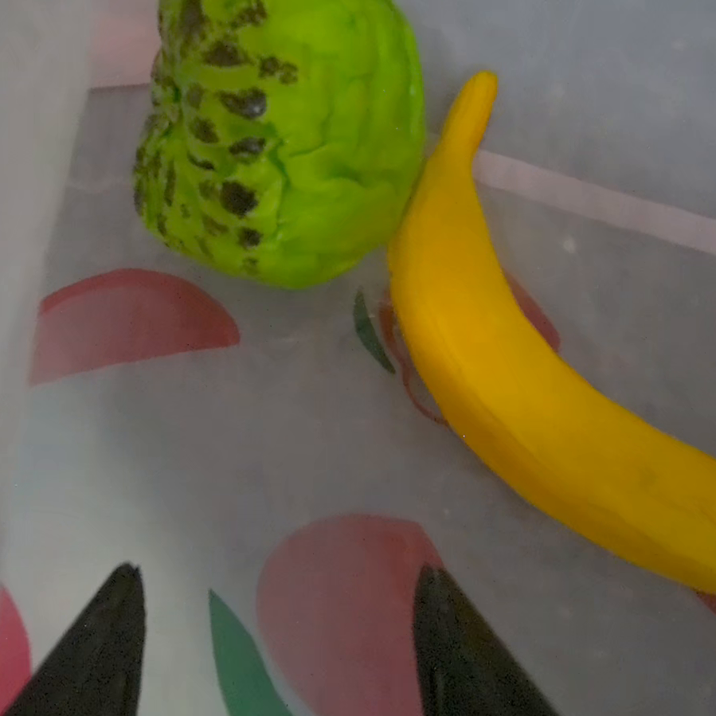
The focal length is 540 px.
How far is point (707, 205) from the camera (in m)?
0.154
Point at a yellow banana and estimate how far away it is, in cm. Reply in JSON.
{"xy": [582, 436], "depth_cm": 11.7}
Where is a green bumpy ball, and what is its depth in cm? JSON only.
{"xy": [286, 121], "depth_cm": 10.7}
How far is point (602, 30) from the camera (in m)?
0.165
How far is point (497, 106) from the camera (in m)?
0.164
